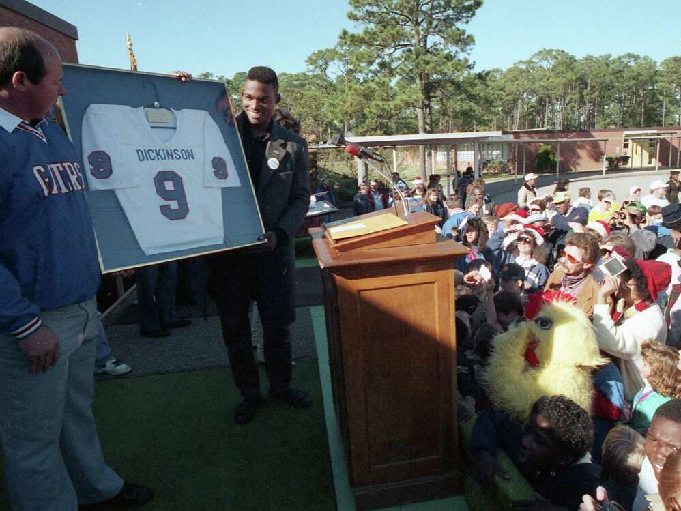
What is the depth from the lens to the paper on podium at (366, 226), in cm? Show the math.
Opposite edges: (327, 235), (401, 218)
Real span parallel to the image plane ≈ 33.2 cm
Span in the image = √((401 - 327)² + (235 - 218)²) = 76 px
Focal length ≈ 470 px
Distance = focal length × real span / span in the image = 470 × 33.2 / 76 = 205.3 cm
